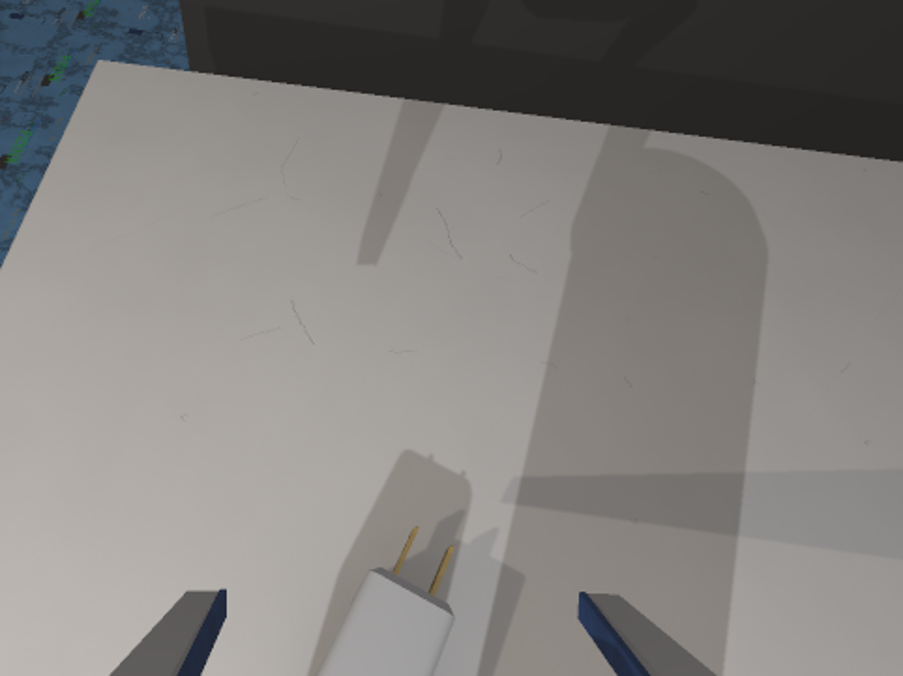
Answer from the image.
**Question:** Estimate how far the spot at 624,150 sits to the left or right of the gripper tips. [inches] A rough figure will do.
**Answer:** Right 6 inches

**Question:** how do i move the hand so it points straight at the spot at 501,328, left/right and up/down
[inches] A rough figure will do.
**Answer:** Right 2 inches / up 2 inches

**Question:** How far is the plug located at 377,671 from the end of the gripper fingers (inches)? A rough figure will do.
**Answer:** Around 2 inches

**Question:** How much up-down offset separates the spot at 624,150 from the TCP's approach line in the tool frame (inches)? A rough figure will do.
**Answer:** Up 6 inches

